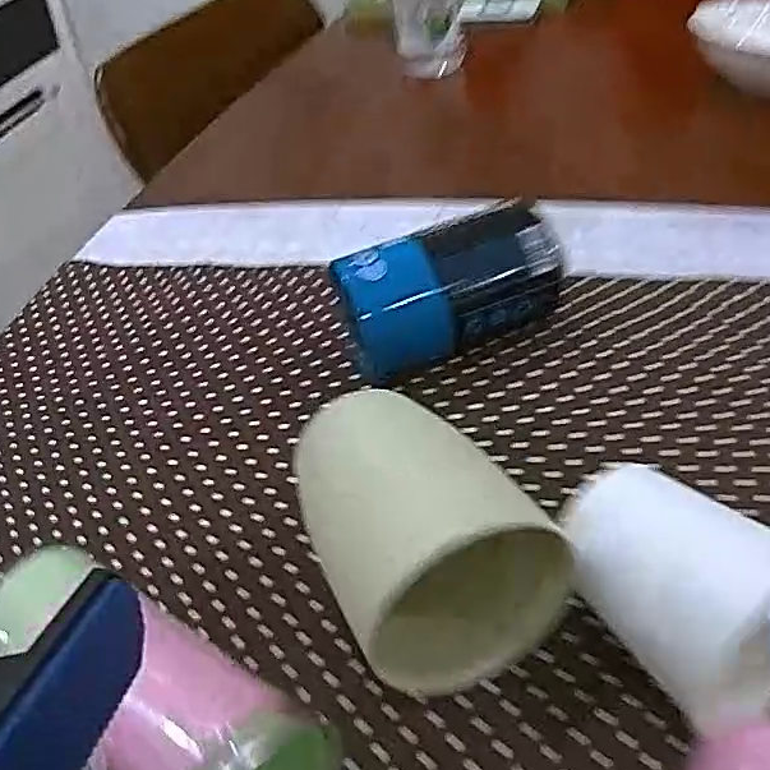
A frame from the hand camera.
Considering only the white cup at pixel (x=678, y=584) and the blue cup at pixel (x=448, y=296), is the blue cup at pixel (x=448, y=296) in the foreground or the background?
The background

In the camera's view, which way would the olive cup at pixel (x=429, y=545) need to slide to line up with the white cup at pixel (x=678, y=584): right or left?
Right

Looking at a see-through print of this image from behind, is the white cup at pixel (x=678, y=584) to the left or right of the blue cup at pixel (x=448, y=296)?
Left

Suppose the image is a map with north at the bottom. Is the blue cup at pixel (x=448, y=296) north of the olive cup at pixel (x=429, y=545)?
No

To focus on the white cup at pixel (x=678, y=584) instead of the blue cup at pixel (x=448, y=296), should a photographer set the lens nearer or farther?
Nearer

